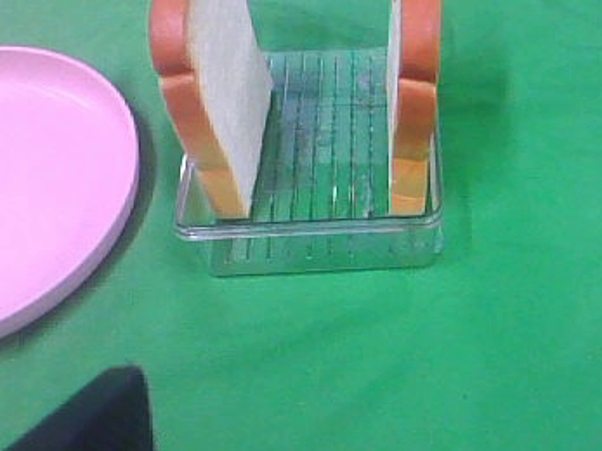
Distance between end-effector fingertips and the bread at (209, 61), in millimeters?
320 mm
